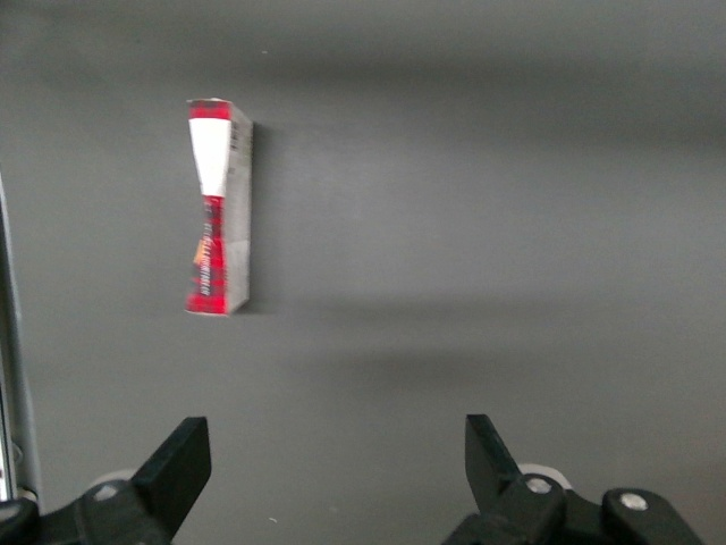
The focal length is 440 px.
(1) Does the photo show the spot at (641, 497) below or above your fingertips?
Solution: The spot at (641, 497) appears below the fingertips in the photo.
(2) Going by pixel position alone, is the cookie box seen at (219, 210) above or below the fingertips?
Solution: The cookie box seen at (219, 210) appears above the fingertips in the photo.
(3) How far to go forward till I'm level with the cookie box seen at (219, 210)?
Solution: Approx. 0.287 meters.
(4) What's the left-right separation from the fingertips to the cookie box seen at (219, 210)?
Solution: About 0.131 meters left.
